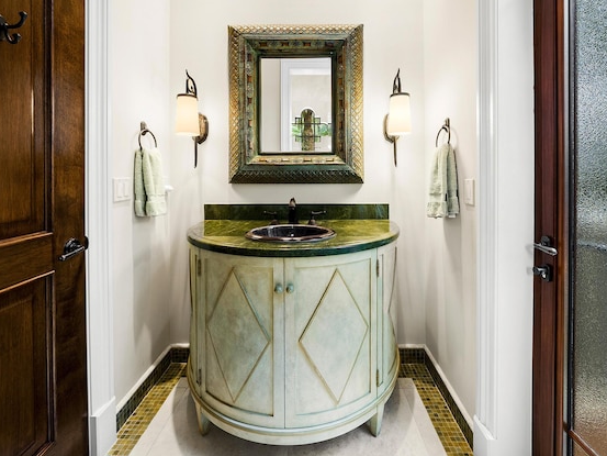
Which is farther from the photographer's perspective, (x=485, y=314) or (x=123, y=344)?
(x=123, y=344)

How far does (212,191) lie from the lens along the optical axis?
222 cm

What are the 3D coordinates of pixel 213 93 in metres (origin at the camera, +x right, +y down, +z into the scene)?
(-0.55, -0.82, 2.18)

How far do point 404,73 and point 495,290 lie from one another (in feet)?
4.79

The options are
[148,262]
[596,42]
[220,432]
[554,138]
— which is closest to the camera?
[596,42]

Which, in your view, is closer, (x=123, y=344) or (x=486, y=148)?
(x=486, y=148)

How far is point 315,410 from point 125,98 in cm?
164

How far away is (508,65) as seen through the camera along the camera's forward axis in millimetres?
1255

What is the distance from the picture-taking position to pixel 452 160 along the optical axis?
1.69 meters

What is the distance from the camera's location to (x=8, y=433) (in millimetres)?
1071

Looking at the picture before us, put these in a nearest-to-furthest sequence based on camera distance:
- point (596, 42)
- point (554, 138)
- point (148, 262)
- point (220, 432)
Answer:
1. point (596, 42)
2. point (554, 138)
3. point (220, 432)
4. point (148, 262)

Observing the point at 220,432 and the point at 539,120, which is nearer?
the point at 539,120

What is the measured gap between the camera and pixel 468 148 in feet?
5.12

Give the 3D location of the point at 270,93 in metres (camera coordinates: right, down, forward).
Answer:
(-0.20, -0.82, 2.17)

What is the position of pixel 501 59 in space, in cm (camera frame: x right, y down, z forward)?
(71, -60, 125)

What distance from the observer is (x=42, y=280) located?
1.20 metres

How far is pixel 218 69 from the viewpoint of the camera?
2.17m

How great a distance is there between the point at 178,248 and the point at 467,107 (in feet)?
5.89

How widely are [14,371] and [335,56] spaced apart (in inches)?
83.0

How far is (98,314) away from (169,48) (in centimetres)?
161

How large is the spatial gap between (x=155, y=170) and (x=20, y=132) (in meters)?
0.76

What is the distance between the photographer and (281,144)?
7.16 feet

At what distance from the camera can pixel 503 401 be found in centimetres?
130
